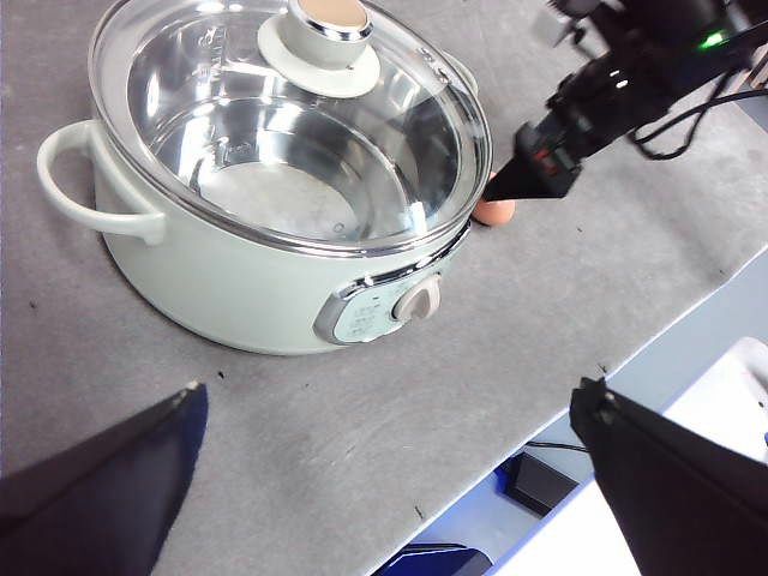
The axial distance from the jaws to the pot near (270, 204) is 0.317 meters.
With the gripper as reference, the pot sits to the left.
